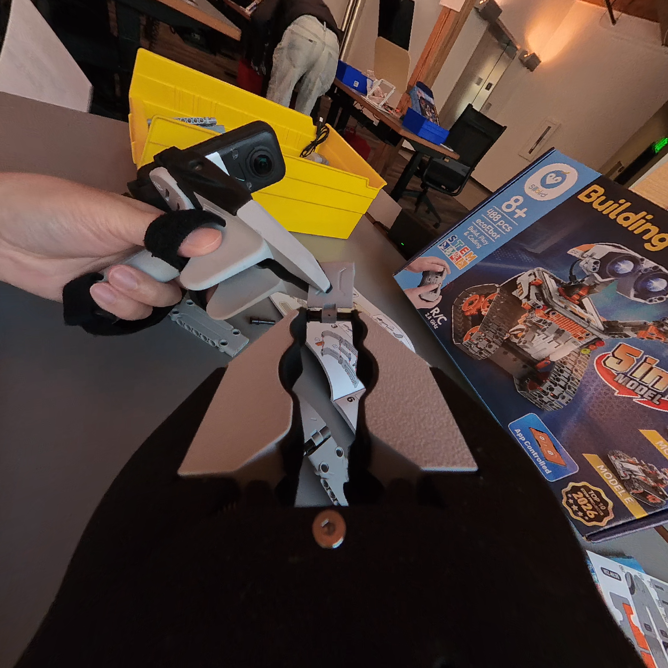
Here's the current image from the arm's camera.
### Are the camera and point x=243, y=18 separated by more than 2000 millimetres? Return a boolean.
True

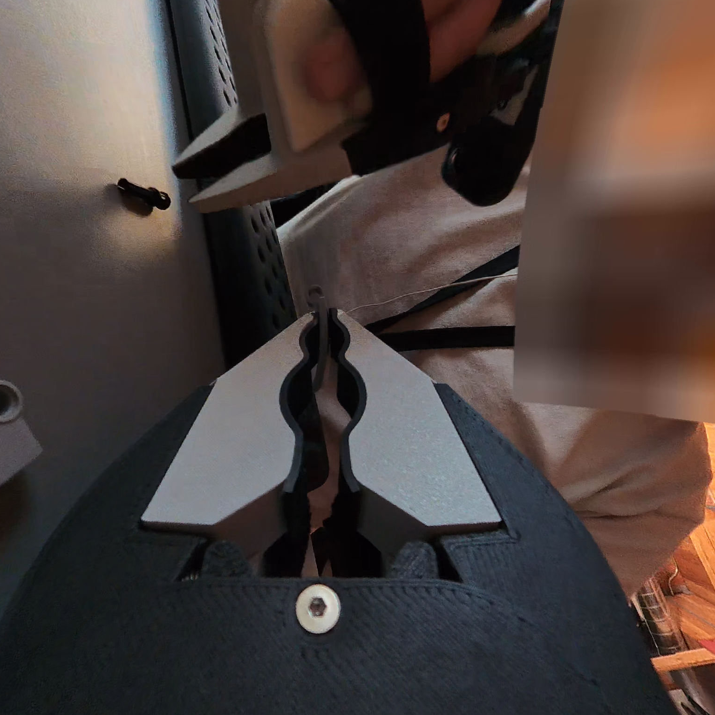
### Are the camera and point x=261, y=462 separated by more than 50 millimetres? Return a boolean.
True

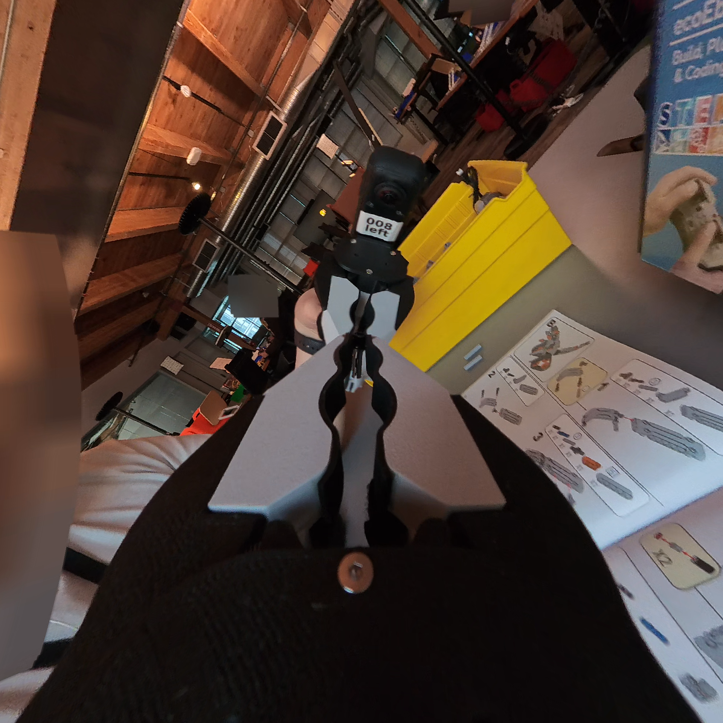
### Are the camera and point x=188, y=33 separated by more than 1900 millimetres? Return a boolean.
True

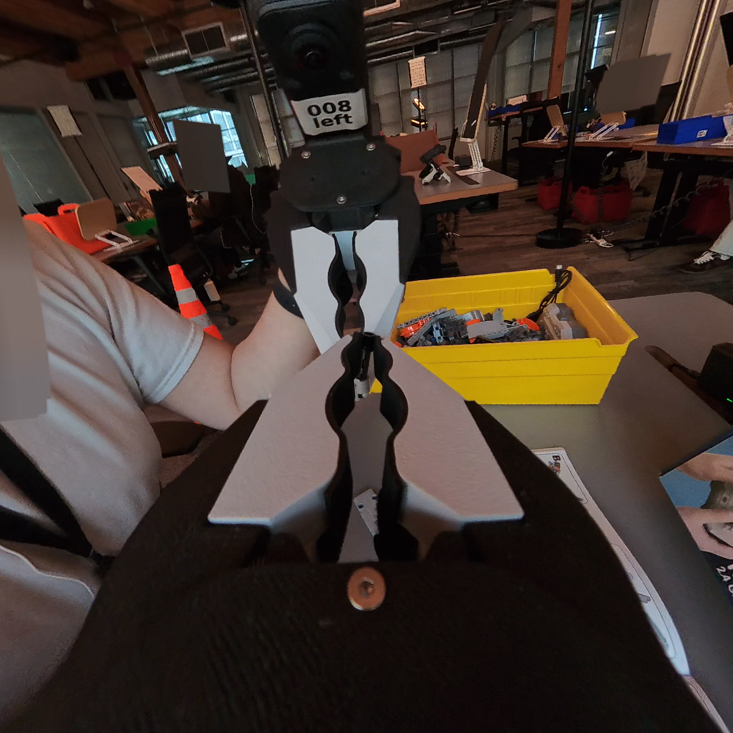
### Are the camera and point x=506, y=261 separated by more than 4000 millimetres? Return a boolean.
False

